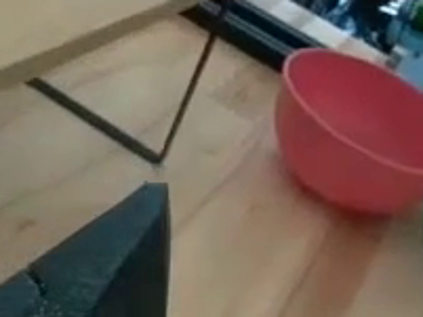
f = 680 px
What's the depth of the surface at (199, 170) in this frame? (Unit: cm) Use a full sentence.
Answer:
The range from the camera to the surface at (199, 170) is 49.6 centimeters.
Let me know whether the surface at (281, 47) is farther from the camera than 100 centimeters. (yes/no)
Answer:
no
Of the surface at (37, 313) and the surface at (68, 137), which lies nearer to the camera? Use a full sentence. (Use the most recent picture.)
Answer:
Of the two, the surface at (37, 313) and the surface at (68, 137), the one nearest the camera is the surface at (37, 313).
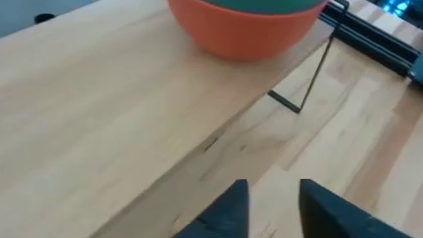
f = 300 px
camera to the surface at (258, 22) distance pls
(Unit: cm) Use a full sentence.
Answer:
From the viewpoint of this photo, the surface at (258, 22) is 23.2 centimeters away.
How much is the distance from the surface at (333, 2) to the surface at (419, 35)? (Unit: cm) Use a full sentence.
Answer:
The surface at (333, 2) and the surface at (419, 35) are 20.4 centimeters apart.
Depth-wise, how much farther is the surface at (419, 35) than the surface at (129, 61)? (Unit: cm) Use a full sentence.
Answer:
The offset in depth of the surface at (419, 35) relative to the surface at (129, 61) is 34.3 centimeters.
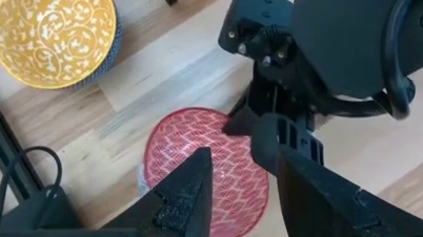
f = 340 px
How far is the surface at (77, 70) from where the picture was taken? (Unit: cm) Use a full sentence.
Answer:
The distance from the camera to the surface at (77, 70) is 36.3 centimeters.
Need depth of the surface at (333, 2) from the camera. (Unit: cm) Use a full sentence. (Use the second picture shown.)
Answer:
Relative to the camera, the surface at (333, 2) sits at a depth of 67.4 centimeters.
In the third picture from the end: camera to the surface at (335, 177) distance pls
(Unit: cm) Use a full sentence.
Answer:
Seen from the camera, the surface at (335, 177) lies at a depth of 48.5 centimeters.
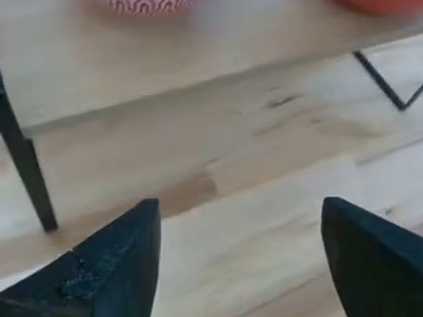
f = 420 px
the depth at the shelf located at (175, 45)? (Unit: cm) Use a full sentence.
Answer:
From where the picture was taken, the shelf located at (175, 45) is about 27.4 centimeters away.
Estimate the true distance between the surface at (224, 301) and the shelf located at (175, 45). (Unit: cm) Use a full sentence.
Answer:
In the real scene, the surface at (224, 301) and the shelf located at (175, 45) are separated by 21.2 centimeters, point to point.
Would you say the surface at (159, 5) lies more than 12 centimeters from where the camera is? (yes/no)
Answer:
yes
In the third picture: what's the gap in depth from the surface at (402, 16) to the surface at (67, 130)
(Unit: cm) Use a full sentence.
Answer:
The depth of the surface at (67, 130) exceeds that of the surface at (402, 16) by 23.1 centimeters.
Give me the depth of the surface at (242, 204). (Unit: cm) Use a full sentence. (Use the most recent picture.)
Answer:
Seen from the camera, the surface at (242, 204) lies at a depth of 39.7 centimeters.
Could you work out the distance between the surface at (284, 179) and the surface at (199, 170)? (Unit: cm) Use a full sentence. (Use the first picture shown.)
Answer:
distance from the surface at (284, 179) to the surface at (199, 170) is roughly 7.2 centimeters
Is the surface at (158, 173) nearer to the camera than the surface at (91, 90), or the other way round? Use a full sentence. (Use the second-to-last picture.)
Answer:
In the comparison between the surface at (91, 90) and the surface at (158, 173), the closer to the camera is the surface at (158, 173).
